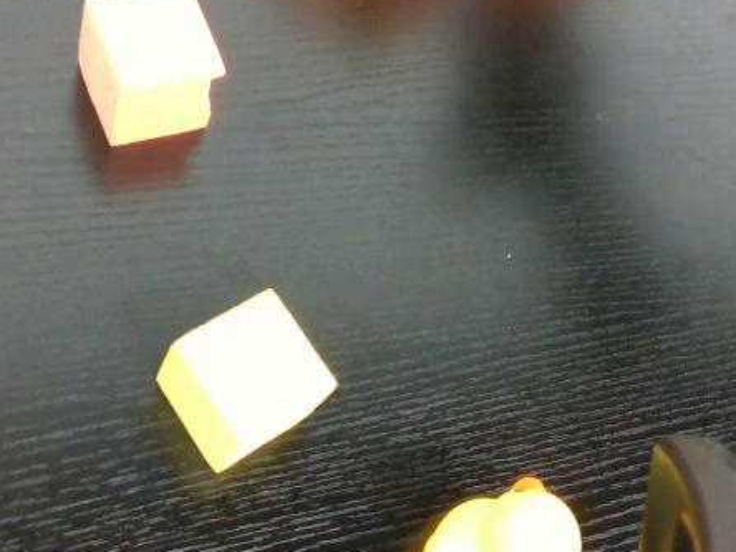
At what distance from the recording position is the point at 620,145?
0.438 m

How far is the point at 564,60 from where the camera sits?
45.1cm

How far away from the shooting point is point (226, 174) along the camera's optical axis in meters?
0.371

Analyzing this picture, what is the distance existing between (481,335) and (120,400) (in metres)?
0.134

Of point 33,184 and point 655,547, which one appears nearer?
point 655,547

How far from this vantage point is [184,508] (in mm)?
312

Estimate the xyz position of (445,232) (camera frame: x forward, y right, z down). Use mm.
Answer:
(389, 30, -17)

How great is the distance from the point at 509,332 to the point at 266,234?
0.098m

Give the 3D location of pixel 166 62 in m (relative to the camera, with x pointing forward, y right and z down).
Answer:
(0.336, -0.068, -0.073)

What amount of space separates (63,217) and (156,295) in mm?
42

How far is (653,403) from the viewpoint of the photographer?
38.3 cm

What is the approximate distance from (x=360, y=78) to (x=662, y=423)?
0.180 meters

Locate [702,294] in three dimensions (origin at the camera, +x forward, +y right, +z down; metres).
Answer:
(0.414, 0.136, 0.007)

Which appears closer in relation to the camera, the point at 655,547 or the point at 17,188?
the point at 655,547

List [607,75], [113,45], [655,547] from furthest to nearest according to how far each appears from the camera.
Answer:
[607,75], [113,45], [655,547]

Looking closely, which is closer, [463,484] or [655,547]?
[655,547]

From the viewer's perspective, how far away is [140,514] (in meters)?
0.307

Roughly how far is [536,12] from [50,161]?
0.232 metres

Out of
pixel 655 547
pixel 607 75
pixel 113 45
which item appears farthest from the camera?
pixel 607 75

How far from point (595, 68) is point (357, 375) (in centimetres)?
19.6

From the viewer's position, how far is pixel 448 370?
0.362 meters

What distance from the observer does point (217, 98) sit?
1.263ft

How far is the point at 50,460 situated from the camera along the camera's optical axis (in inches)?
12.04
